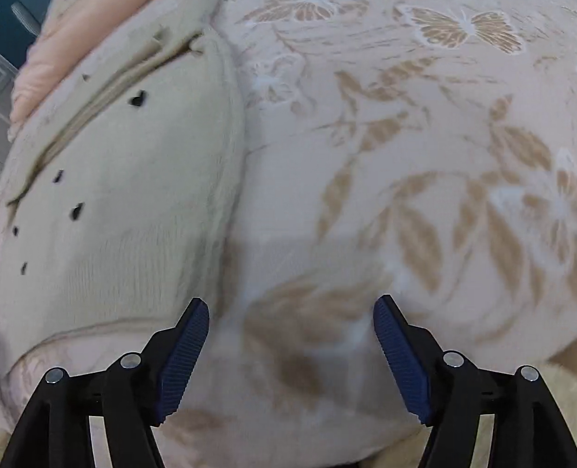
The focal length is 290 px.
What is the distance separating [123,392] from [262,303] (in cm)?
8.5

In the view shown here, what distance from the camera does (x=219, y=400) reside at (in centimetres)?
13.0

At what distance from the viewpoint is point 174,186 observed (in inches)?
7.40

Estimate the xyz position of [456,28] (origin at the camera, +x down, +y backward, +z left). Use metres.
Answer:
(-0.169, -0.160, -0.137)

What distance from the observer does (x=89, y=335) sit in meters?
0.174

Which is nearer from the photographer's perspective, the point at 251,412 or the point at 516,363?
the point at 516,363

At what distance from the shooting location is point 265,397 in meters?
0.124

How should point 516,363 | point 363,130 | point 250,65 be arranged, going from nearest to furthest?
point 516,363 → point 363,130 → point 250,65

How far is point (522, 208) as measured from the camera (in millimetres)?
104

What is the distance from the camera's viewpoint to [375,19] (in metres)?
0.193

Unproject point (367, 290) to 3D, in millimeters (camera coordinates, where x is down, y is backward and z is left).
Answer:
(25, -122, -35)

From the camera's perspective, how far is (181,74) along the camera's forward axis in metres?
0.245

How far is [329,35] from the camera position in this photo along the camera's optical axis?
0.200m

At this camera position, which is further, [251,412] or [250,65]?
[250,65]

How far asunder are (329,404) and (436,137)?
0.144 meters

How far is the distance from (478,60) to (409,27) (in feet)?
0.224

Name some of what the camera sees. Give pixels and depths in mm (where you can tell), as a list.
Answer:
- bedspread (429, 151): 133 mm
- garment (136, 197): 192 mm
- cream fluffy rug (576, 401)

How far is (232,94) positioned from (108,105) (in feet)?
0.689
